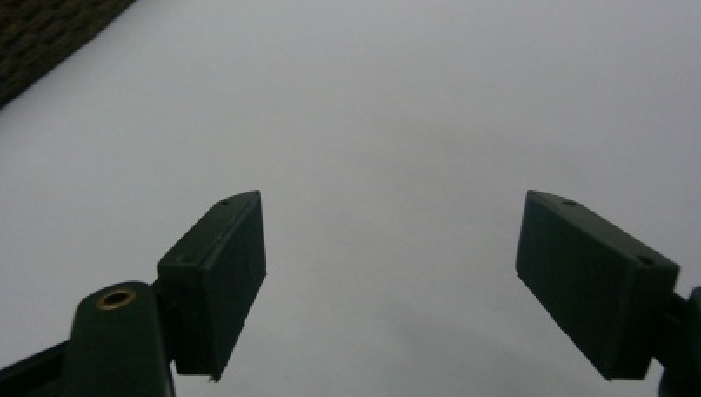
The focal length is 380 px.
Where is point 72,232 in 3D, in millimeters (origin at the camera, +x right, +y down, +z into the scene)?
(-171, 21, 233)

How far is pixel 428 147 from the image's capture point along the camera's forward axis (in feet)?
0.678

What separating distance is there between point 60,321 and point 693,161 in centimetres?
32.5

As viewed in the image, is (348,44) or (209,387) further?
(348,44)

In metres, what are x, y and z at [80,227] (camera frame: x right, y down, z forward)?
(-0.166, 0.018, 0.234)

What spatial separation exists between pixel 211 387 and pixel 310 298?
56mm

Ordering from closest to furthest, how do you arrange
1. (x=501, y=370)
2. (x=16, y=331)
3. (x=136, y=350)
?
1. (x=136, y=350)
2. (x=501, y=370)
3. (x=16, y=331)

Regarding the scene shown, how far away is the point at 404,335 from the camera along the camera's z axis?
0.521ft

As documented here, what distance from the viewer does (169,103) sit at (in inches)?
10.98

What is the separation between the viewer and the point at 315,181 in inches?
8.32

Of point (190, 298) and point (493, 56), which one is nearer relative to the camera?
point (190, 298)

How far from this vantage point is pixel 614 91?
0.656 feet

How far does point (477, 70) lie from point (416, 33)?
0.184 feet

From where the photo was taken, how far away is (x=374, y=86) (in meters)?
0.240

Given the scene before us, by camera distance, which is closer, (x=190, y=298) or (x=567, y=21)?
(x=190, y=298)

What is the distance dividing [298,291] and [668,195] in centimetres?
17.3

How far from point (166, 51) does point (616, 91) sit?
327 mm

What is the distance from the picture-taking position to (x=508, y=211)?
0.177 metres

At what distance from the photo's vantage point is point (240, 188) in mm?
221

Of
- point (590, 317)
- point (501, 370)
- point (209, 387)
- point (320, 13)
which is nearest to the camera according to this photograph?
point (590, 317)

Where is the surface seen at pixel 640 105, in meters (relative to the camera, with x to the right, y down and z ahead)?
(0.151, -0.048, 0.192)

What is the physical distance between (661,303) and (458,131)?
15.4cm

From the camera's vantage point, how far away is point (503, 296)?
0.158 metres
